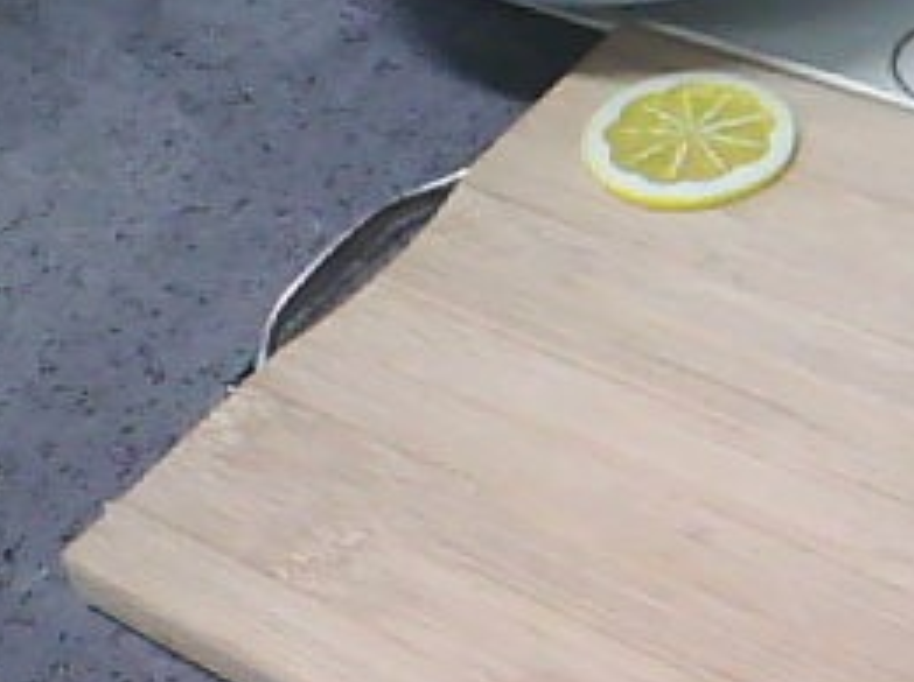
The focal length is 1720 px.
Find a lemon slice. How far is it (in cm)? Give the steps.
Pixel: (681, 141)
Opposite edges: (583, 139), (793, 139)
Apparent span = 793 - 583 = 210 px
Actual span ≈ 5.8 cm
Distance from the camera = focal length · actual span / apparent span = 1720 · 5.8 / 210 = 47.5 cm
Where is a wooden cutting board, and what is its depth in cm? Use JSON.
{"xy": [807, 550], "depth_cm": 37.9}
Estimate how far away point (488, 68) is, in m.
0.536
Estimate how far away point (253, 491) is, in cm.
40.5
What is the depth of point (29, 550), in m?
0.419
